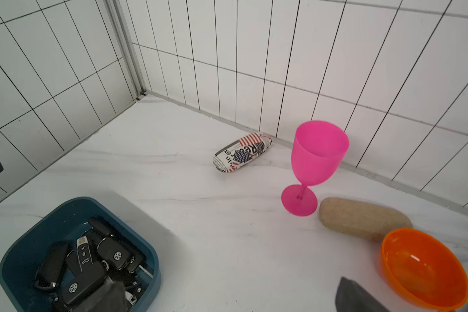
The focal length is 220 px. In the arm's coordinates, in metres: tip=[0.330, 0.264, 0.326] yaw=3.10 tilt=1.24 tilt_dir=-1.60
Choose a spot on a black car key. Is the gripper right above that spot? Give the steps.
Black car key: pixel (49, 271)
Where the gripper would land: below the image
Error right in the image ≈ -0.318 m
Error up in the image ≈ 0.117 m
Image right, in the arm's axes = (cos(yaw), sin(yaw)) = (cos(3.10), sin(3.10)) = (-0.999, 0.042)
Image up, in the arm's axes = (-sin(yaw), cos(yaw)) = (-0.042, -0.999)
Move = error right × image right + error up × image up = -0.318 × (-0.999, 0.042) + 0.117 × (-0.042, -0.999) = (0.313, -0.130) m
Goal = tip + move = (0.330, 0.264) + (0.313, -0.130) = (0.643, 0.134) m
Length of the move = √(0.313² + (-0.130)²) = 0.339 m
Lined up (within 0.02 m)? 0.339 ≥ 0.02, so no
